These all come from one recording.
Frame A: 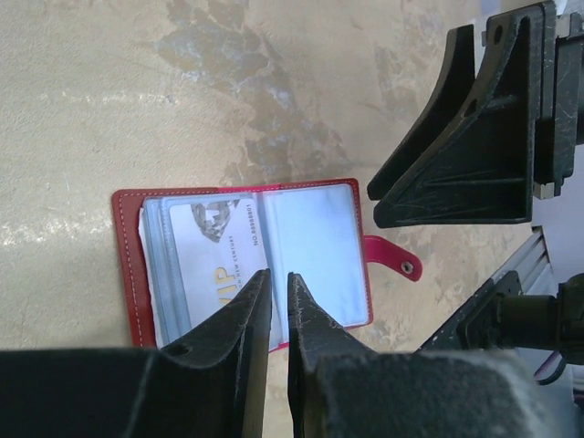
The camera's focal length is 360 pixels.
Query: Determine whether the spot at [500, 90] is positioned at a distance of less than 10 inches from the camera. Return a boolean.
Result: True
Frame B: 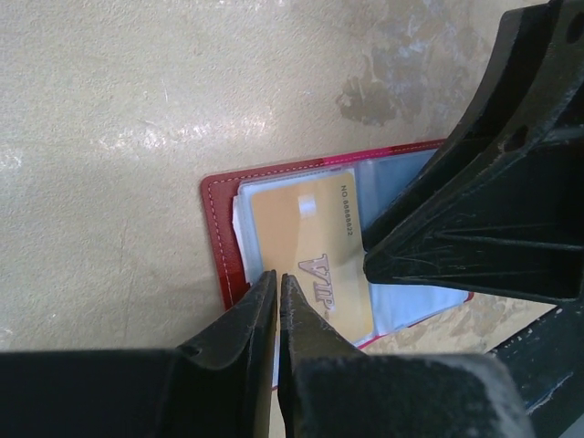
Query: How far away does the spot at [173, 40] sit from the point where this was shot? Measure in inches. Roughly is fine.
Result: 5 inches from the camera.
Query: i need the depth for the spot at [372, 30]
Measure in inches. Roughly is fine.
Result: It's roughly 7 inches from the lens.
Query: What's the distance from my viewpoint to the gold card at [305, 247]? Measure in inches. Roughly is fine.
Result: That's 7 inches.
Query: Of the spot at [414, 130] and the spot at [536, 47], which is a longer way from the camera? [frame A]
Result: The spot at [414, 130] is deeper.
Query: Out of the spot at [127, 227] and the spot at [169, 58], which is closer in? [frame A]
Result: The spot at [127, 227] is nearer the lens.
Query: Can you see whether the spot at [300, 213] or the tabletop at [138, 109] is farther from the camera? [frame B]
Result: The spot at [300, 213].
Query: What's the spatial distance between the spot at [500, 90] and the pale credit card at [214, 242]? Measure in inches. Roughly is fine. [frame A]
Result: Approximately 6 inches.
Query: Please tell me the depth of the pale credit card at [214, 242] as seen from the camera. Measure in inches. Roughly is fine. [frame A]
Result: 8 inches from the camera.
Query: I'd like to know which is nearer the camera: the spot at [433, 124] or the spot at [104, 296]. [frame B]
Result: That would be the spot at [104, 296].
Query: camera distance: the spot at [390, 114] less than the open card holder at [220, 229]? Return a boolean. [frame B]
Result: False
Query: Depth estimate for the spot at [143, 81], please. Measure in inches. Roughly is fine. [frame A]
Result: Looks like 7 inches.
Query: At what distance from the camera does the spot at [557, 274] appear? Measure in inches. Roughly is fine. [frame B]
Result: I'd say 5 inches.
